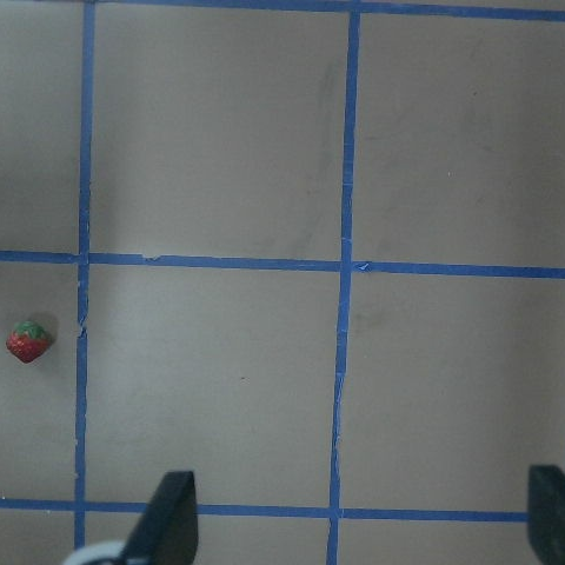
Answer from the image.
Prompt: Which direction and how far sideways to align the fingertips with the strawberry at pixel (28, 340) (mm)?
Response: Left by 269 mm.

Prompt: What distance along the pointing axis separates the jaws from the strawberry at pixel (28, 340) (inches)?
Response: 12.4 in.

